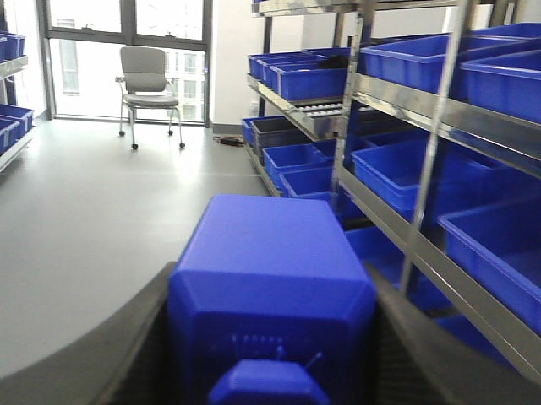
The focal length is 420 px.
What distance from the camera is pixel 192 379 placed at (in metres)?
0.088

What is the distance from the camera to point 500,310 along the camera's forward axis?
36.67 inches

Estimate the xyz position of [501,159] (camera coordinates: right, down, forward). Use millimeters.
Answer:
(515, -69, 941)

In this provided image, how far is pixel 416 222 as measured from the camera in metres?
1.269

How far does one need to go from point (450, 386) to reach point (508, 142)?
1.009 metres

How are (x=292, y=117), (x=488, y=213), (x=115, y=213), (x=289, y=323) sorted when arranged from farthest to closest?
(x=115, y=213)
(x=292, y=117)
(x=488, y=213)
(x=289, y=323)

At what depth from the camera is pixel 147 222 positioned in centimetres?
245.2

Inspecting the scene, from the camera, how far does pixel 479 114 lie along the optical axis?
101.5 centimetres

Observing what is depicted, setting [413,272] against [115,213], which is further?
[115,213]

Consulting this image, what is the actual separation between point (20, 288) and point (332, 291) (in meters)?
2.054

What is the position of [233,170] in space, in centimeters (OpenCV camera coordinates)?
(-30.2, -16.3, 347.4)

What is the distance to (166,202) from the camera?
2756 millimetres

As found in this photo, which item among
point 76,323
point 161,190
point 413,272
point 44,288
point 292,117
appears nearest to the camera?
point 413,272

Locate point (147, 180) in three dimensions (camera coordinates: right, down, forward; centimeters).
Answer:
(-90.1, -6.4, 309.0)

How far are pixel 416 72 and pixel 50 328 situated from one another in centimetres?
156.9

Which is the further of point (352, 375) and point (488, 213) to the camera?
point (488, 213)

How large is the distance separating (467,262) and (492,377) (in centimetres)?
109.6

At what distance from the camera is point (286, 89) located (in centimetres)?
227.7

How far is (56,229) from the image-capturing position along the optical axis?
2.307 m

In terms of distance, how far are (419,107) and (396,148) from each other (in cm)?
42.3

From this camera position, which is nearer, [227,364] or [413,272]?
[227,364]

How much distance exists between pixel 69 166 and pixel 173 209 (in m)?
1.133

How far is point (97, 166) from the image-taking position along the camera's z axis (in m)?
3.280
